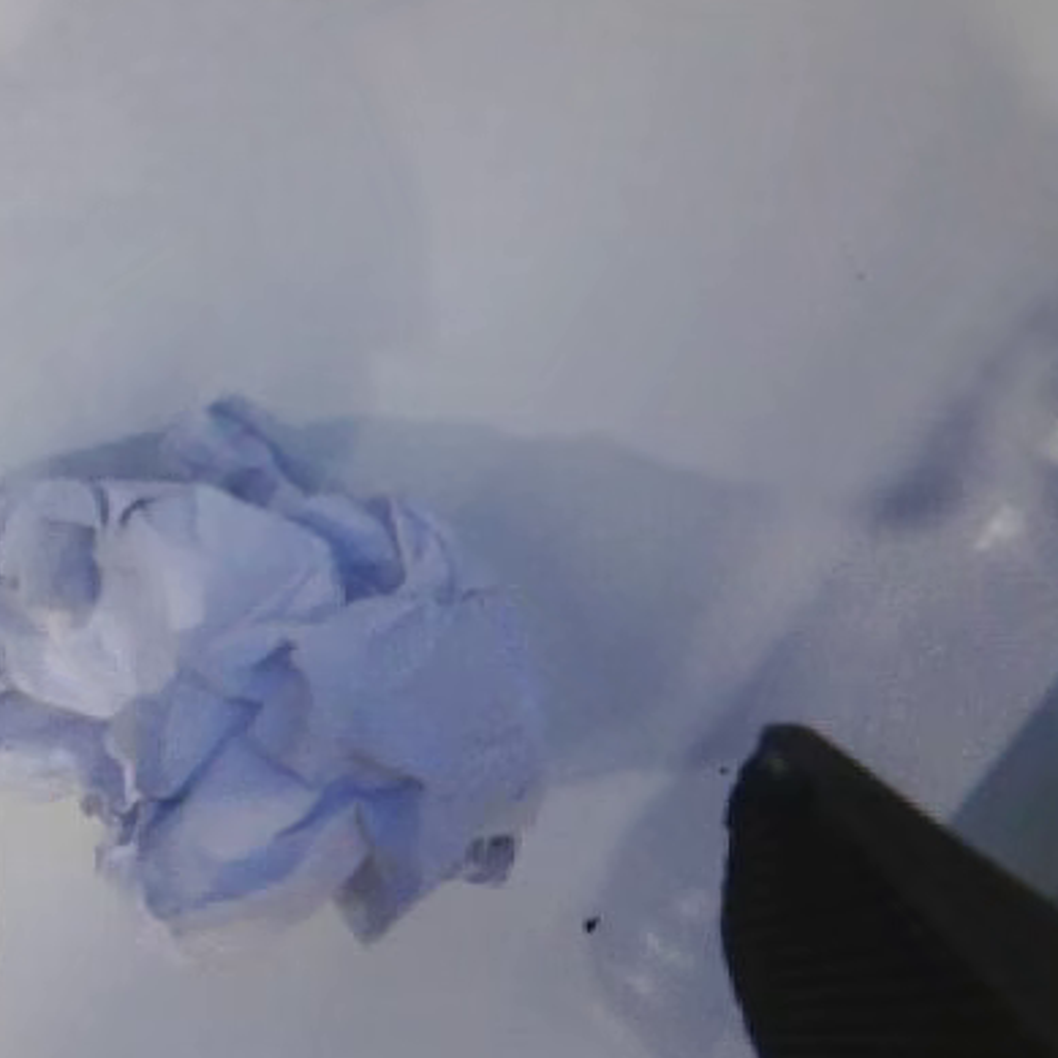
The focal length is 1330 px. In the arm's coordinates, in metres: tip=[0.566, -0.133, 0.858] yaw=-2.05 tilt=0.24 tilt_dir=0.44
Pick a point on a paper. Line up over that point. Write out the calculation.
Paper: at (178, 678)
Where the gripper would land: (356, 739)
Gap right in the picture ≈ -0.019 m
Gap up in the picture ≈ 0.002 m
Picture right, in the arm's axes = (cos(yaw), sin(yaw)) = (cos(-2.05), sin(-2.05)) = (-0.461, -0.887)
Picture up, in the arm's axes = (-sin(yaw), cos(yaw)) = (0.887, -0.461)
Move = gap right × picture right + gap up × picture up = -0.019 × (-0.461, -0.887) + 0.002 × (0.887, -0.461) = (0.011, 0.016) m
Goal = tip + move = (0.566, -0.133) + (0.011, 0.016) = (0.577, -0.117) m
Length of the move = √(0.011² + 0.016²) = 0.019 m
Lined up before moving (within 0.02 m)? 0.019 < 0.02, so yes
